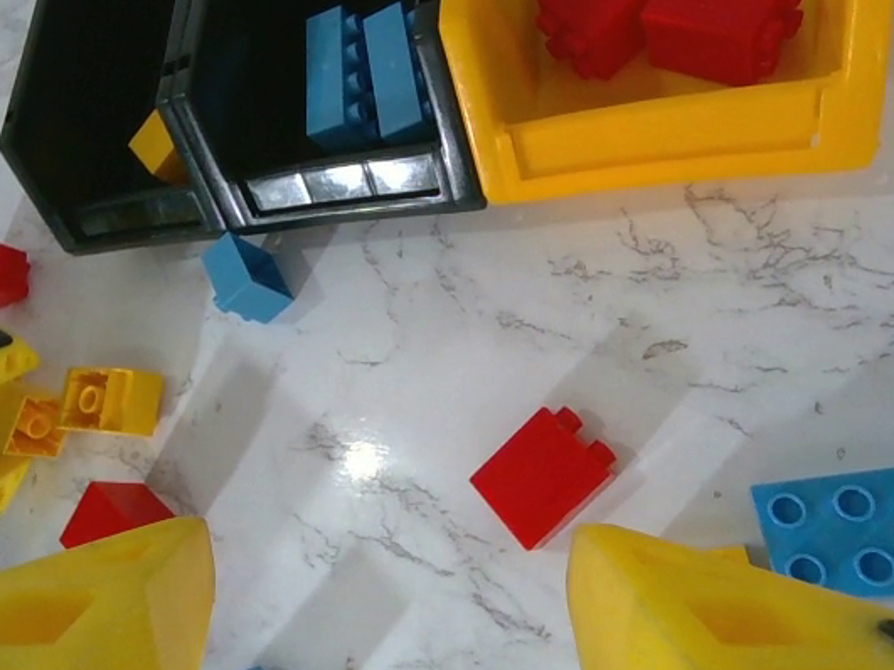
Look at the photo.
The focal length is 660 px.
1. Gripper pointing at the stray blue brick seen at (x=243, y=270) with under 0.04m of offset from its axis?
no
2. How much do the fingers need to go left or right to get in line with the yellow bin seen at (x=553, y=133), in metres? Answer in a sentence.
The off-center distance of the yellow bin seen at (x=553, y=133) from the gripper centerline is 0.054m right.
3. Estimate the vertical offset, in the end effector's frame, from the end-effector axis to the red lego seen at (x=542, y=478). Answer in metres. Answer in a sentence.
For the arm to point straight at the red lego seen at (x=542, y=478), its up/down shift in the end effector's frame is 0.076m down.
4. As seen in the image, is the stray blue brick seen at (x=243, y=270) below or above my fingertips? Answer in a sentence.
The stray blue brick seen at (x=243, y=270) appears above the fingertips in the image.
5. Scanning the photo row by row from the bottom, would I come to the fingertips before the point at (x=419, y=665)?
No.
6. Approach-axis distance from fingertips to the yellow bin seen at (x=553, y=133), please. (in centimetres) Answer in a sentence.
Counting only the direction the gripper points, the yellow bin seen at (x=553, y=133) is ahead of the jaw tips by 15.7cm.
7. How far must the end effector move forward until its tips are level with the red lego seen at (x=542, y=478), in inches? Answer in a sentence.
Along the tool axis, the red lego seen at (x=542, y=478) sits beyond the tool tip by 4.3in.
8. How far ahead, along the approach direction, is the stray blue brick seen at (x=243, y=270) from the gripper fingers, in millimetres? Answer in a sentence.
Counting only the direction the gripper points, the stray blue brick seen at (x=243, y=270) is ahead of the jaw tips by 200mm.
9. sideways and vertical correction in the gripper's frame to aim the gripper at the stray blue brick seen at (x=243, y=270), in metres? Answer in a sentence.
The in-plane displacement from the gripper axis to the stray blue brick seen at (x=243, y=270) amounts to 0.066m left and 0.038m down.
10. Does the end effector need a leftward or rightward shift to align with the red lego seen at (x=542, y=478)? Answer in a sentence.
To grasp the red lego seen at (x=542, y=478), the jaws have to slide right.
